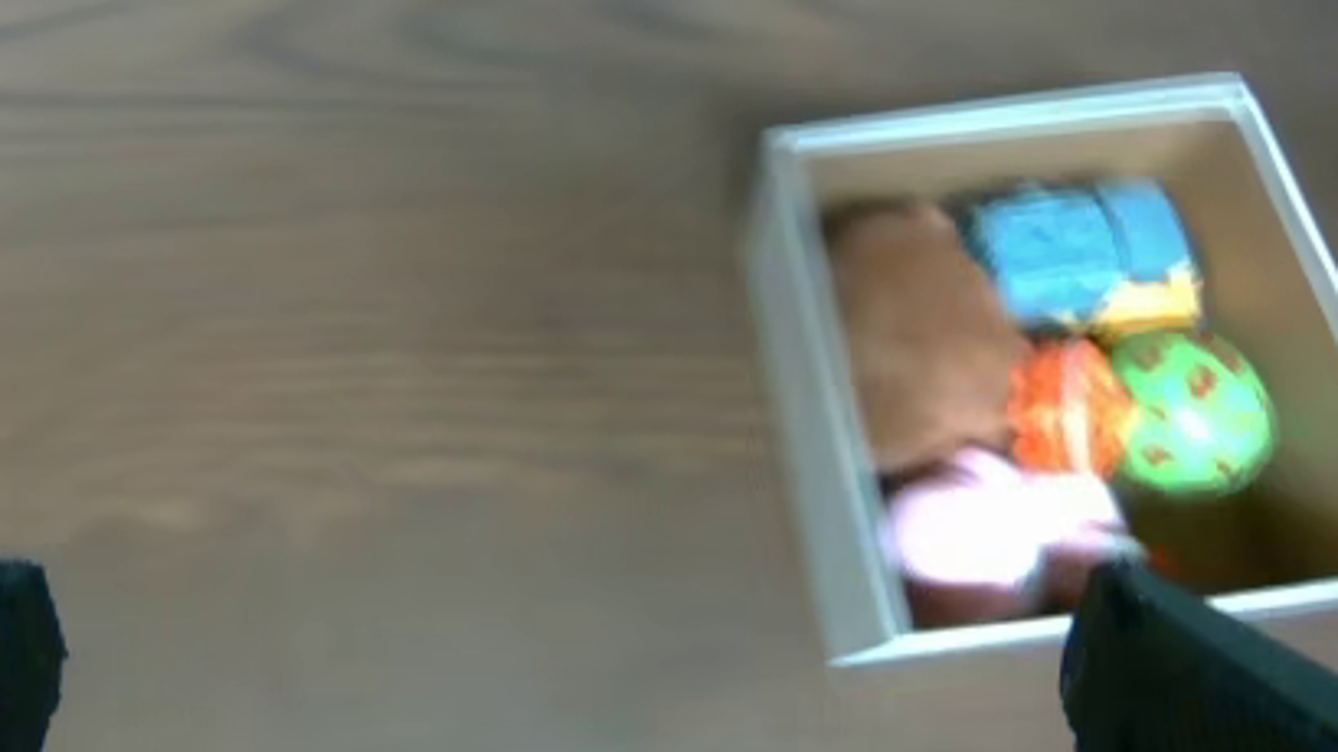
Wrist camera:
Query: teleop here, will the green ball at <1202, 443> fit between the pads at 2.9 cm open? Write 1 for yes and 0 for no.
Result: 0
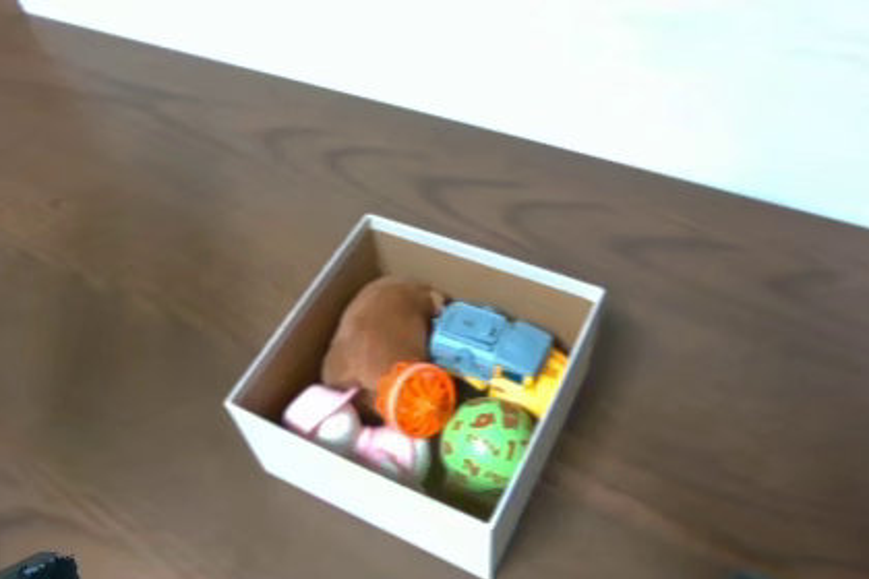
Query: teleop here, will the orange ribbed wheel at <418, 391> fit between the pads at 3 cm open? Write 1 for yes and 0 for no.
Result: 0
